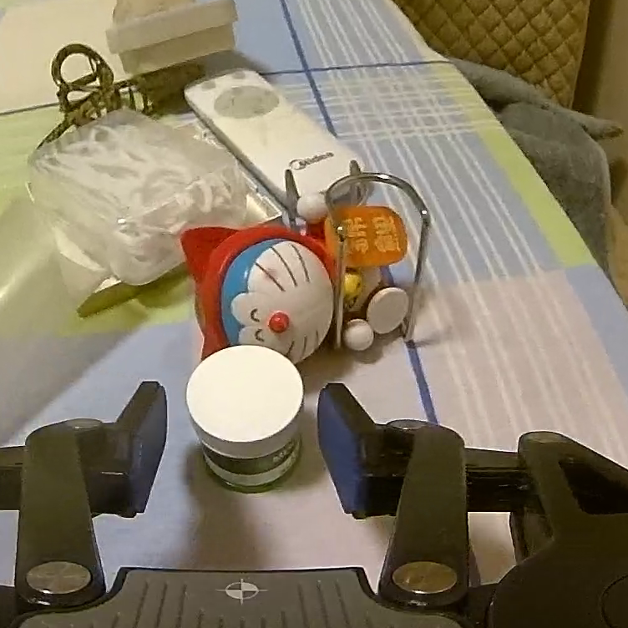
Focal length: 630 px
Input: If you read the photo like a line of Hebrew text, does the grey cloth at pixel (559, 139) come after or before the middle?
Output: before
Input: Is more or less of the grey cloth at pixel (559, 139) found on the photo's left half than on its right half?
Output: less
